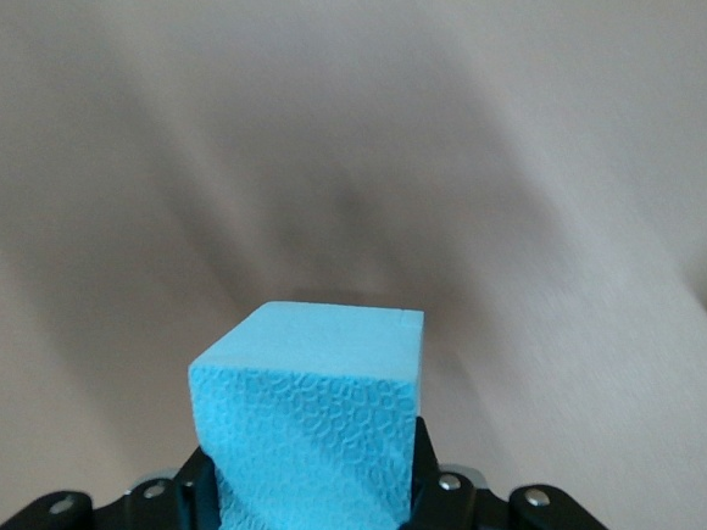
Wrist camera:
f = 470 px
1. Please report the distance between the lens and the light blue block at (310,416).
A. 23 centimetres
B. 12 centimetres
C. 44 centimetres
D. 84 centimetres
B
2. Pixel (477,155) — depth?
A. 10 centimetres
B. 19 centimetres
B
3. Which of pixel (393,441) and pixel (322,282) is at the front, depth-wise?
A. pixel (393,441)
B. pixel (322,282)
A
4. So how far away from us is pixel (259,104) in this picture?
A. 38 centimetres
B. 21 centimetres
B
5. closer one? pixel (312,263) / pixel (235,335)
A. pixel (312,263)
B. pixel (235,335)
B
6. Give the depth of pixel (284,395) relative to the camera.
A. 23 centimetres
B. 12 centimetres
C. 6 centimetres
B
